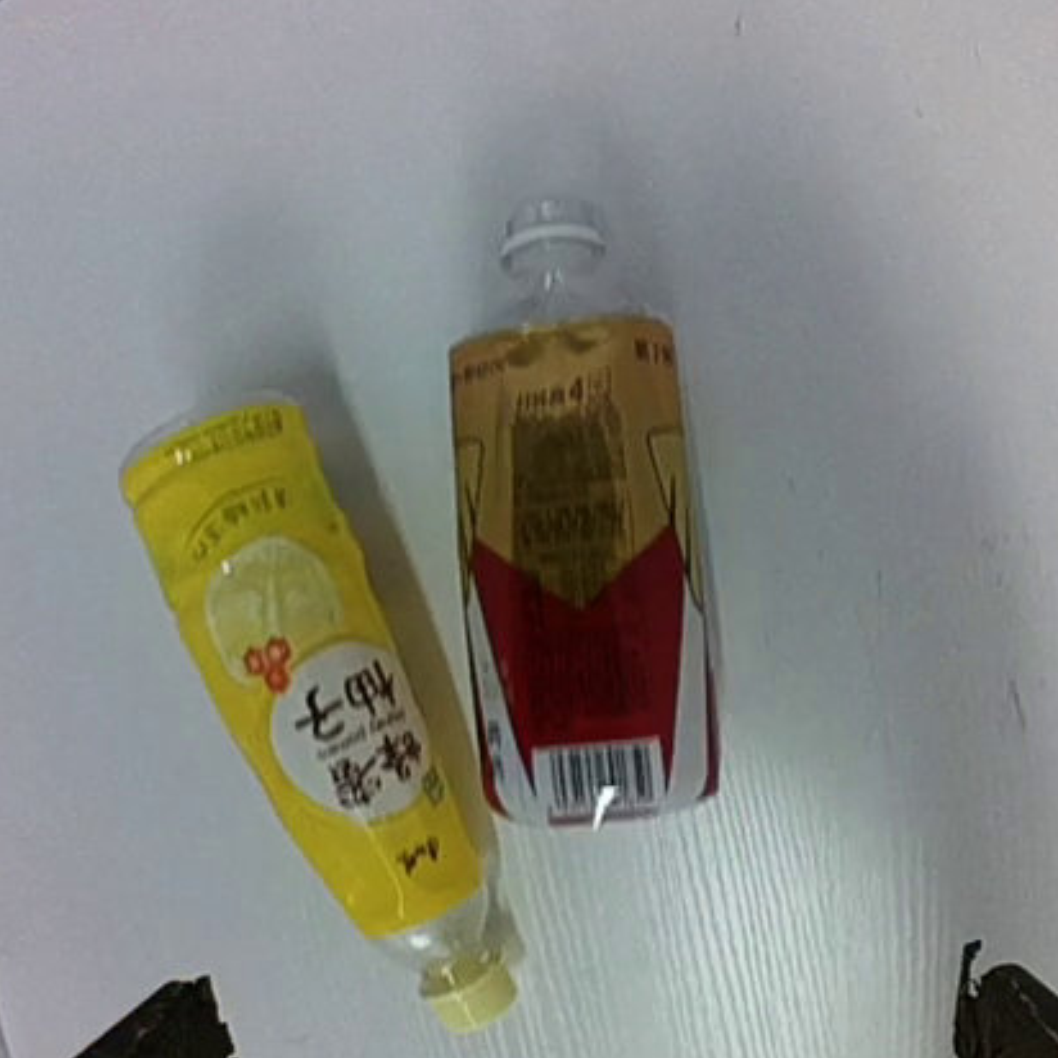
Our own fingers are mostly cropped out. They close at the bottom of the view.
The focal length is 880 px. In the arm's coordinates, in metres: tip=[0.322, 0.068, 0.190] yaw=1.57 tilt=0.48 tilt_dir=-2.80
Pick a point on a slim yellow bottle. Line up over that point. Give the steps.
Slim yellow bottle: pixel (317, 697)
Where the gripper would land: (679, 788)
Gap right in the image ≈ -0.104 m
Gap up in the image ≈ 0.023 m
Image right, in the arm's axes = (cos(yaw), sin(yaw)) = (cos(1.57), sin(1.57)) = (0.001, 1.000)
Image up, in the arm's axes = (-sin(yaw), cos(yaw)) = (-1.000, 0.001)
Move = gap right · image right + gap up · image up = -0.104 · (0.001, 1.000) + 0.023 · (-1.000, 0.001) = (-0.023, -0.104) m
Goal = tip + move = (0.322, 0.068) + (-0.023, -0.104) = (0.299, -0.036) m
Distance to move = √((-0.023)² + (-0.104)²) = 0.107 m
Lined up before moving (within 0.02 m)? 0.107 ≥ 0.02, so no
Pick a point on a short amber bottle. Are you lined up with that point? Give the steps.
Short amber bottle: pixel (581, 594)
Where the gripper would land: (679, 788)
Gap right in the image ≈ -0.024 m
Gap up in the image ≈ 0.051 m
Image right, in the arm's axes = (cos(yaw), sin(yaw)) = (cos(1.57), sin(1.57)) = (0.001, 1.000)
Image up, in the arm's axes = (-sin(yaw), cos(yaw)) = (-1.000, 0.001)
Move = gap right · image right + gap up · image up = -0.024 · (0.001, 1.000) + 0.051 · (-1.000, 0.001) = (-0.051, -0.024) m
Goal = tip + move = (0.322, 0.068) + (-0.051, -0.024) = (0.271, 0.044) m
Distance to move = √((-0.051)² + (-0.024)²) = 0.056 m
Lined up (within 0.02 m)? 0.056 ≥ 0.02, so no
